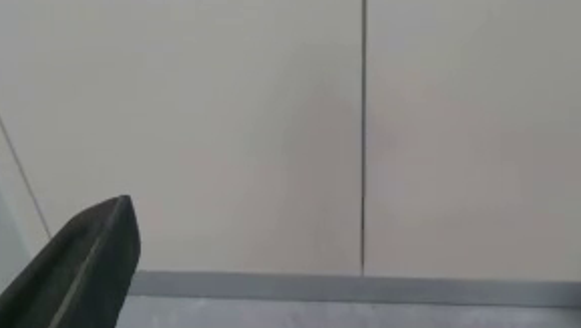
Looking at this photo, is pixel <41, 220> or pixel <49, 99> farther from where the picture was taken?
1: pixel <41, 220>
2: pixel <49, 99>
1
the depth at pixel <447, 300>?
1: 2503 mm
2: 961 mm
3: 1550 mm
2
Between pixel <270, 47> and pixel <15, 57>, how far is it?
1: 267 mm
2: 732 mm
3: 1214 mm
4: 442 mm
1
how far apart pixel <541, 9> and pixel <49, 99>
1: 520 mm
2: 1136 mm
1
